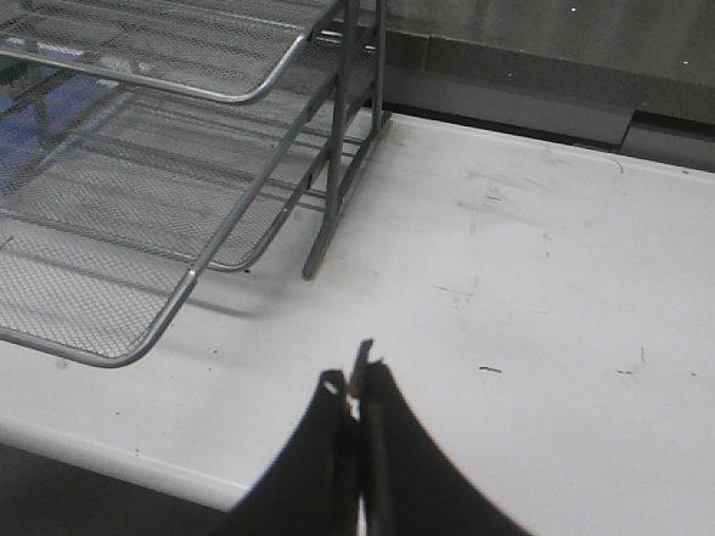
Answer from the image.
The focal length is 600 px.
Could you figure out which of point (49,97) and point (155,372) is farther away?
point (49,97)
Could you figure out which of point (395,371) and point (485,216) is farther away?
point (485,216)
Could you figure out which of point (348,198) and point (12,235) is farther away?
point (348,198)
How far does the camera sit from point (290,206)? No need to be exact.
432 mm
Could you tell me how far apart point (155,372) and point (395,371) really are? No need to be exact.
162 mm
